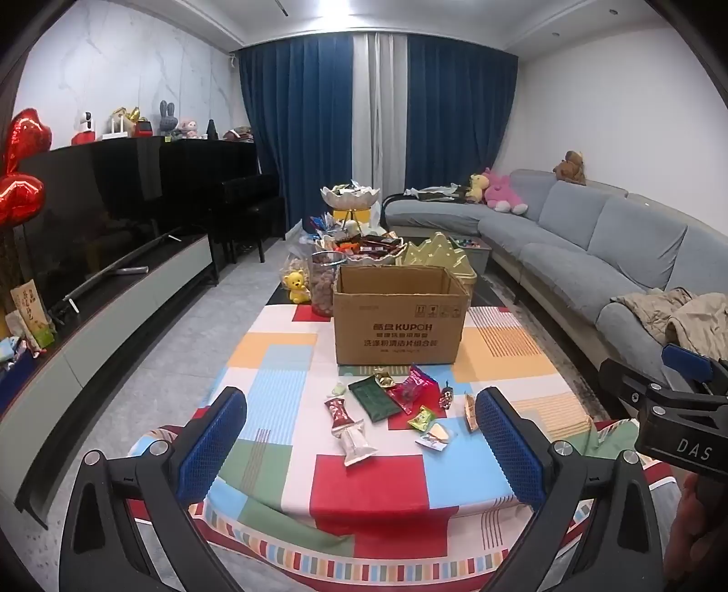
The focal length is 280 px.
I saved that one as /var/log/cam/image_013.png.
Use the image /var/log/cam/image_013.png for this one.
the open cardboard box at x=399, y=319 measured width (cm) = 23.0
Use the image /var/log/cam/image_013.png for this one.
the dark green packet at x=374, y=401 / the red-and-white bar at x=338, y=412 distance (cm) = 6.7
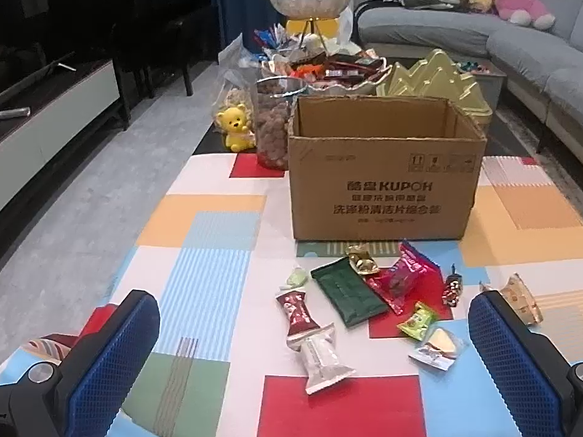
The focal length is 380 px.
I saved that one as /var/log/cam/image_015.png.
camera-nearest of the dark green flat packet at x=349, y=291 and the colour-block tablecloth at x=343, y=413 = colour-block tablecloth
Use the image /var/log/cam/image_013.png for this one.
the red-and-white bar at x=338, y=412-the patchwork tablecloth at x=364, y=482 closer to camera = patchwork tablecloth
